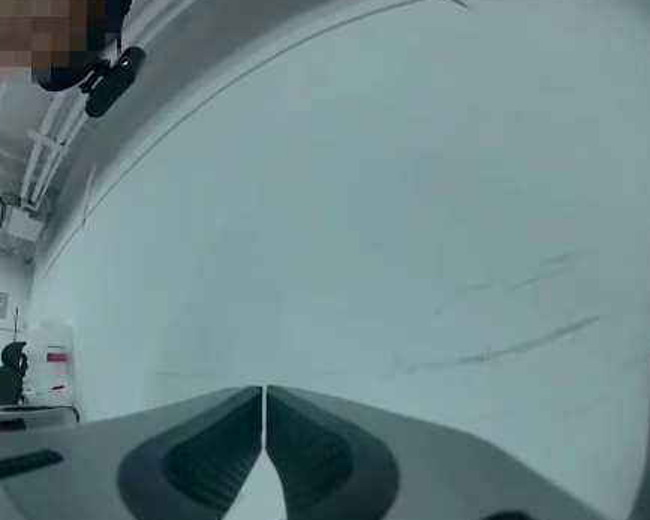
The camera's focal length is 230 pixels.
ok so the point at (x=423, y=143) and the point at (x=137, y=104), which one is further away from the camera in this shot point at (x=137, y=104)
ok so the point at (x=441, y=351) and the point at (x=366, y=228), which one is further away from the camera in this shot point at (x=366, y=228)
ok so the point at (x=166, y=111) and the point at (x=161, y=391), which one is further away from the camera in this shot point at (x=166, y=111)
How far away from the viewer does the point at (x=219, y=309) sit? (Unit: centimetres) 48.8
